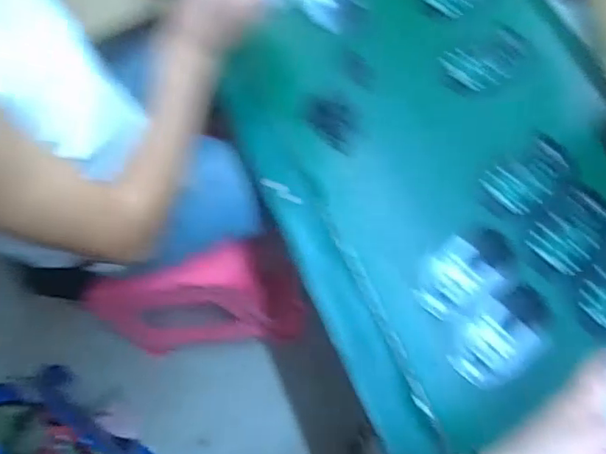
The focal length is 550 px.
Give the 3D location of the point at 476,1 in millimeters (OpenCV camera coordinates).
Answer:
(240, -311, 708)

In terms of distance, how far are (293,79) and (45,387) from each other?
89.5cm

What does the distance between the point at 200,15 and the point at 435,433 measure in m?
0.493

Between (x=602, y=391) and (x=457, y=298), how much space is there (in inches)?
8.90

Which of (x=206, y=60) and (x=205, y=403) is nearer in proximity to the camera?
(x=206, y=60)

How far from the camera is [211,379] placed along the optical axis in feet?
4.413

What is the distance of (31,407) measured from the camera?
46.37 inches

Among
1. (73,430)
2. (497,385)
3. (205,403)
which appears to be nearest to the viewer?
(497,385)

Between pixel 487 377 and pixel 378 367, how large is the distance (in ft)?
0.367

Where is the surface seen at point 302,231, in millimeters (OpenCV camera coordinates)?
(1, 3, 634)

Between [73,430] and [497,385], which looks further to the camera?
[73,430]

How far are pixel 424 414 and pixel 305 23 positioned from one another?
50.5 cm

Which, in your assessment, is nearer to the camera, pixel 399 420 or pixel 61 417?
pixel 399 420

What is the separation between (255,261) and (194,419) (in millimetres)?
501

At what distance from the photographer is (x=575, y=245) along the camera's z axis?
1.938ft

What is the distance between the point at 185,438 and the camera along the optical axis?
4.335 feet

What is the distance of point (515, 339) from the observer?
0.556m

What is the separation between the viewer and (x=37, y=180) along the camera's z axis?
52.7 centimetres

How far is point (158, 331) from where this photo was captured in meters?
1.295

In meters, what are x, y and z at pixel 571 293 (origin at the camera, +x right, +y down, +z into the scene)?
(0.294, 0.071, 0.581)

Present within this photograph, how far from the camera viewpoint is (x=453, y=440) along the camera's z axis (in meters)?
0.545

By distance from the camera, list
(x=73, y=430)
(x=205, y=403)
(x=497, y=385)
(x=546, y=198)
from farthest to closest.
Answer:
(x=205, y=403)
(x=73, y=430)
(x=546, y=198)
(x=497, y=385)

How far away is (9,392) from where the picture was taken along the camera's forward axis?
1.161 meters
